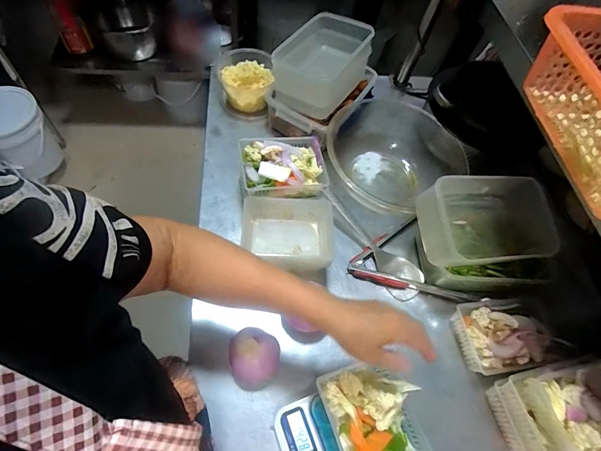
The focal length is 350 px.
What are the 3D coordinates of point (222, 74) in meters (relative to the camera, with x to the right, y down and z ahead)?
(-0.180, -0.350, 0.805)

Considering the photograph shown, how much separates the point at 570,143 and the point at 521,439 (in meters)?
0.428

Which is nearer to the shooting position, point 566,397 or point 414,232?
point 566,397

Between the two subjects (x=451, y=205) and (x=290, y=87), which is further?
(x=290, y=87)

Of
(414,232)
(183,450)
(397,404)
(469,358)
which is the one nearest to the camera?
(183,450)

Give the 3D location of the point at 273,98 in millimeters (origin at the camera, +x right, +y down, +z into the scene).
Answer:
(-60, -281, 771)

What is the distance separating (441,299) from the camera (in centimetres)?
65.9

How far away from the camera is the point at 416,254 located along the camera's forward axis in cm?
73.0

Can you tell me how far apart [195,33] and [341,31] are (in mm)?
825

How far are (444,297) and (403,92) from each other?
0.611 m

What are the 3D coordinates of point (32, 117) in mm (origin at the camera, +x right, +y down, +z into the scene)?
(-1206, -487, 1559)

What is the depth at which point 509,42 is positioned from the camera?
801 mm

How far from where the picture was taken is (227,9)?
4.510 feet

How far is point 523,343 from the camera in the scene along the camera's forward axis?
57.2cm

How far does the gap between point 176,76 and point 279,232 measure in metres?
1.281

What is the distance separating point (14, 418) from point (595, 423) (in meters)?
0.612

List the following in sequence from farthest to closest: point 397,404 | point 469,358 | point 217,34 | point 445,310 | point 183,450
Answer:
point 217,34
point 445,310
point 469,358
point 397,404
point 183,450

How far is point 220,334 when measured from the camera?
596 millimetres

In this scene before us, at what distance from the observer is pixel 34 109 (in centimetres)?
156.7

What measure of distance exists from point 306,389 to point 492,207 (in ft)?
1.584

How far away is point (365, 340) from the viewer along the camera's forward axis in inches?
15.50

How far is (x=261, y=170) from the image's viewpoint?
61.5 centimetres
